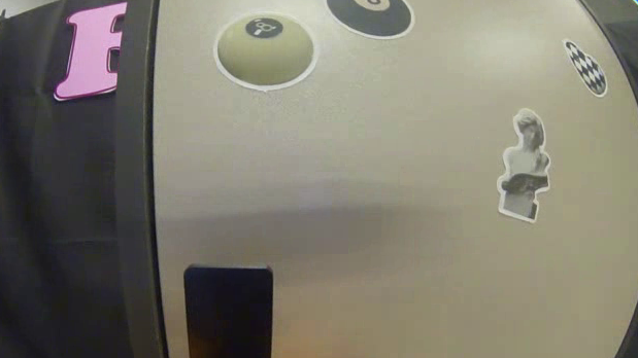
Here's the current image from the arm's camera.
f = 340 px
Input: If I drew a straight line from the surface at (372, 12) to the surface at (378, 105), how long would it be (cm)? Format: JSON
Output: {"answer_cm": 5.9}
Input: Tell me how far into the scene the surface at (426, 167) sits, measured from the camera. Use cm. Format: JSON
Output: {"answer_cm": 14.0}
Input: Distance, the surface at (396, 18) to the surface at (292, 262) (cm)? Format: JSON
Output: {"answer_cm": 14.4}
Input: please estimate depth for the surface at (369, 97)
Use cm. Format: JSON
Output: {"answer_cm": 13.8}
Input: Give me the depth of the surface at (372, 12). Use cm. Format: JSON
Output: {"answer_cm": 14.5}
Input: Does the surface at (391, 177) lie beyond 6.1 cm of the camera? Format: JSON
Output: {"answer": true}
